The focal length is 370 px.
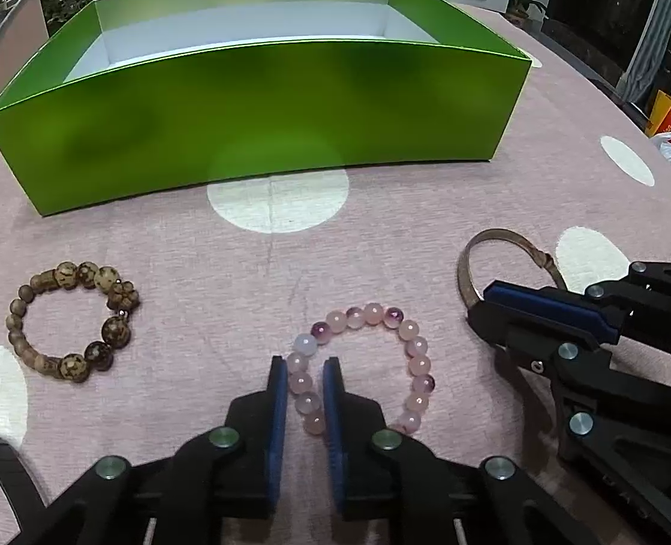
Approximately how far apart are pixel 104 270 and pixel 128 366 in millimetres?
43

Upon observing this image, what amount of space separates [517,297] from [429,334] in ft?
0.13

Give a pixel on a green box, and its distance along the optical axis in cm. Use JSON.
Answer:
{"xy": [255, 116], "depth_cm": 15.2}

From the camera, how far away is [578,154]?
0.24 metres

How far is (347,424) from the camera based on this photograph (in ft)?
0.29

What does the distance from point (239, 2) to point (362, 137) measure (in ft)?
0.68

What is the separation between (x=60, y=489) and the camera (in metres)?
0.09

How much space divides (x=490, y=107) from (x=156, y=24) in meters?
0.28

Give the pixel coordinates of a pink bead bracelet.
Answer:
[413,355]

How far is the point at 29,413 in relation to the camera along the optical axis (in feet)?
0.34

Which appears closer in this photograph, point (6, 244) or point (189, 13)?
point (6, 244)

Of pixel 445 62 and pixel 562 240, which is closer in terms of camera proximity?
pixel 445 62

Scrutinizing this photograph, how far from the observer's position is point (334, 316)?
14.4 cm

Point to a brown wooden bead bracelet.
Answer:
[72, 319]

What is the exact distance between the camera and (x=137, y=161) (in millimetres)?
152

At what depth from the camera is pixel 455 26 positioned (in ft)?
0.67

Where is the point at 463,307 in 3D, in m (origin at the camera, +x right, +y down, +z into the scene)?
(0.056, 0.015, 0.153)

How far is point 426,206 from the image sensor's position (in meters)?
0.18

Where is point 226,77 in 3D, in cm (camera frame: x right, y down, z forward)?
(-4.3, -8.0, 13.1)
